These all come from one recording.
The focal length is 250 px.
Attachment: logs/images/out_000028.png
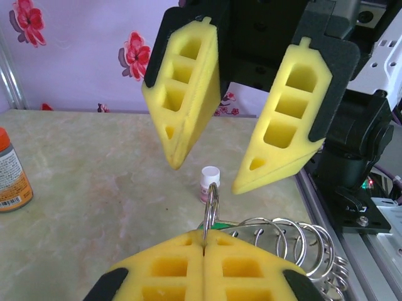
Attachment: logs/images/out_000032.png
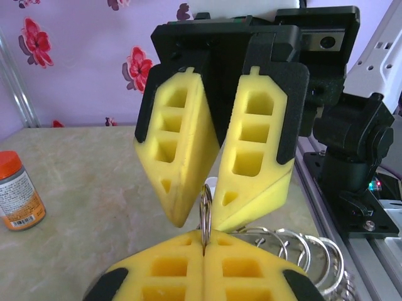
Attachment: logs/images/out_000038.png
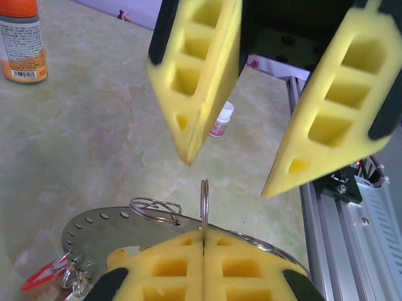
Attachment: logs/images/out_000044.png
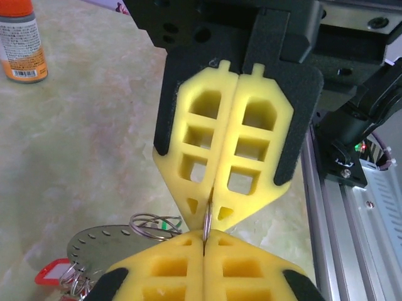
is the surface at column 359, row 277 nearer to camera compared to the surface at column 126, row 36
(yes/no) yes
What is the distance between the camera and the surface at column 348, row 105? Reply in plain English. About 35.8 cm from the camera.
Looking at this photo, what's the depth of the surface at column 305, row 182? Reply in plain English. 34.0 cm or so.
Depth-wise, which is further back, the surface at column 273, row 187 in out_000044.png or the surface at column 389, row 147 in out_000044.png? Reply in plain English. The farther one is the surface at column 389, row 147 in out_000044.png.
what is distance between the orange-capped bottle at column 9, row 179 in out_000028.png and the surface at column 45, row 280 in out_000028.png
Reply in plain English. I'd say 15.0 cm.
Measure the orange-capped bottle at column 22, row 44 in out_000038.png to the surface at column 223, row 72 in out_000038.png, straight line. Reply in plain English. 33.7 cm
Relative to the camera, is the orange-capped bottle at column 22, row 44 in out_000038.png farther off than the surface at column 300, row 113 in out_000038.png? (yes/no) yes
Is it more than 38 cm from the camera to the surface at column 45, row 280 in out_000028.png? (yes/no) no
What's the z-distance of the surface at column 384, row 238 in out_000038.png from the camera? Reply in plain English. Roughly 32.4 cm from the viewpoint.
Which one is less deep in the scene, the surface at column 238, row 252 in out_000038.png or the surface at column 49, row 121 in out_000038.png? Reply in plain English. Looks like the surface at column 238, row 252 in out_000038.png.
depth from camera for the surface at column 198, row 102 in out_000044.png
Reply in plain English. It's roughly 9.0 cm from the lens.
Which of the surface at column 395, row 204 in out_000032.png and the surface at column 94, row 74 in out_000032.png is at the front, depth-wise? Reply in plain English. I'd say the surface at column 395, row 204 in out_000032.png.
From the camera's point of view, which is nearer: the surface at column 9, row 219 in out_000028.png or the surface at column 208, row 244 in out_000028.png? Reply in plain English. The surface at column 208, row 244 in out_000028.png is nearer the lens.
